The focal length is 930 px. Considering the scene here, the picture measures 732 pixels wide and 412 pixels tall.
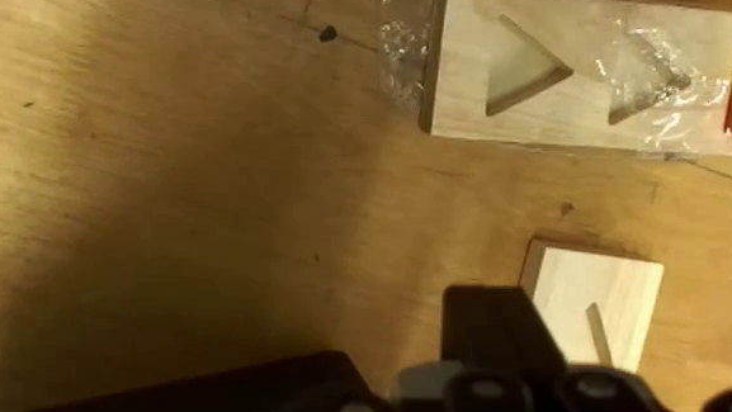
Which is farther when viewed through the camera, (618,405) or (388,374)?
(388,374)

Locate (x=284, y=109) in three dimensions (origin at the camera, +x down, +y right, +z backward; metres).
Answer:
(-0.034, -0.029, -0.328)

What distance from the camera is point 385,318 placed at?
0.356m

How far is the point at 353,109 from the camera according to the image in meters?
0.335

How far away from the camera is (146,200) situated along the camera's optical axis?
0.322m

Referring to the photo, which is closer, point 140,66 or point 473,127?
point 140,66

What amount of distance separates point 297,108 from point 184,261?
68mm

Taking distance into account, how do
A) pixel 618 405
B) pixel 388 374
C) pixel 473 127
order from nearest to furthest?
1. pixel 618 405
2. pixel 473 127
3. pixel 388 374

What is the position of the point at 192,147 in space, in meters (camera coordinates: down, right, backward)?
(-0.020, -0.061, -0.322)

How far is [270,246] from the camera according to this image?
13.29 inches

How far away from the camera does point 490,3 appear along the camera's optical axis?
32.4cm

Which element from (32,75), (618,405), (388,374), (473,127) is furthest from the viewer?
(388,374)

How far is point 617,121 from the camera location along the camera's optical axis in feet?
1.136

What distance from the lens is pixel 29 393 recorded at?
12.81 inches

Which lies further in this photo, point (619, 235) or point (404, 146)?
point (619, 235)

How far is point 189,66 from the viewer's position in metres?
0.316

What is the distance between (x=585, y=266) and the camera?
1.179 ft

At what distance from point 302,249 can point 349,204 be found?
0.024 metres

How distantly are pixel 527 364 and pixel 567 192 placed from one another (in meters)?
0.234

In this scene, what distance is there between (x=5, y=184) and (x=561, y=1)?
0.201 m

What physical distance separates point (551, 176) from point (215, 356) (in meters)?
0.145

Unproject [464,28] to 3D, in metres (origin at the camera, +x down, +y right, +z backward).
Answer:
(-0.061, 0.034, -0.324)

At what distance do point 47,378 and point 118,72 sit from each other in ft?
0.366
